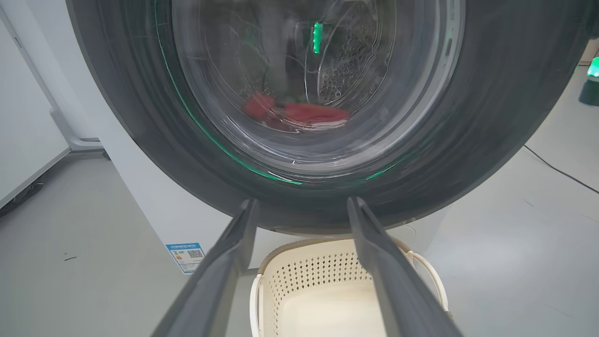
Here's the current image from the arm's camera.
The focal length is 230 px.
Say how far point (x=88, y=268) is from point (x=168, y=261). [mm]

141 mm

Depth to point (x=102, y=308), please. [mm]

369 mm

Which is at a greater distance from the camera, point (x=88, y=268) or point (x=81, y=189)?

Point (x=81, y=189)

